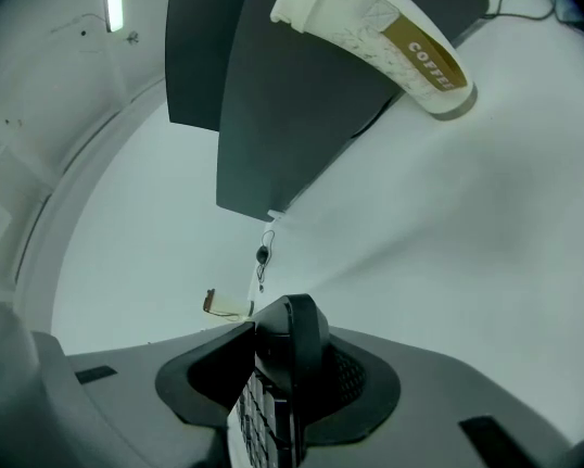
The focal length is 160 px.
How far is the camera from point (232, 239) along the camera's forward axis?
4.609ft

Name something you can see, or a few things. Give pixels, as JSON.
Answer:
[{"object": "paper coffee cup", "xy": [383, 35]}]

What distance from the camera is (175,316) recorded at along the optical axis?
1024 mm

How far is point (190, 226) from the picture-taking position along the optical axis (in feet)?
4.258

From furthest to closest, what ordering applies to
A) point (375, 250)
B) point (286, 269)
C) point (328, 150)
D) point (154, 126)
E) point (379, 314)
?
point (154, 126) → point (286, 269) → point (328, 150) → point (375, 250) → point (379, 314)

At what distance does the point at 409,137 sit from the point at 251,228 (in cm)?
139.6

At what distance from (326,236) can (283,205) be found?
0.285 m

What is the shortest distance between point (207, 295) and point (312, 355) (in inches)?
23.04

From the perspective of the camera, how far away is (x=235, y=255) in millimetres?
1366

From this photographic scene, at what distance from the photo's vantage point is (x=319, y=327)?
0.238 ft

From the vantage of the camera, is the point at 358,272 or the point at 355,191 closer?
the point at 358,272

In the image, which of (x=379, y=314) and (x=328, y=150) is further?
(x=328, y=150)

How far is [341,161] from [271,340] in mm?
336

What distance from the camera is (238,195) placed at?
525 millimetres

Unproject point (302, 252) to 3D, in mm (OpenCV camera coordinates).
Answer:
(23, 41, 365)

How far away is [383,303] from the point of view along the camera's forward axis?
151 mm

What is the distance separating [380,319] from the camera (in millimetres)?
146

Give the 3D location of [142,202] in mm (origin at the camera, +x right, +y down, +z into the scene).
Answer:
(-1370, -306, 1179)
